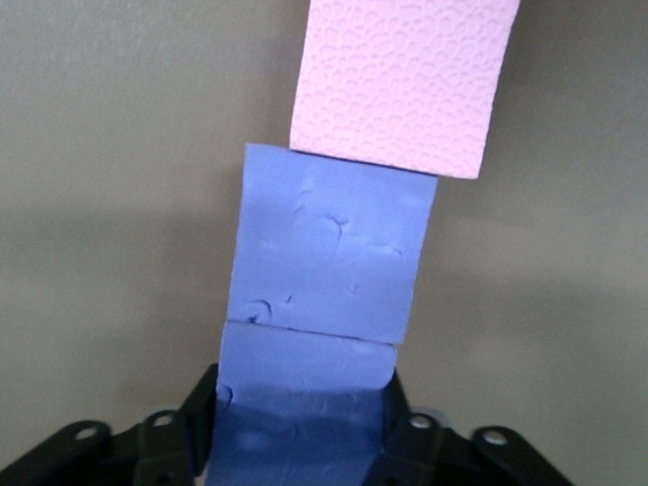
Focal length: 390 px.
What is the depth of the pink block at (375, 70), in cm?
11.2
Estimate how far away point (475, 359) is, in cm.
19.7
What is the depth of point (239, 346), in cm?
12.7
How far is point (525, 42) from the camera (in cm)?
16.8
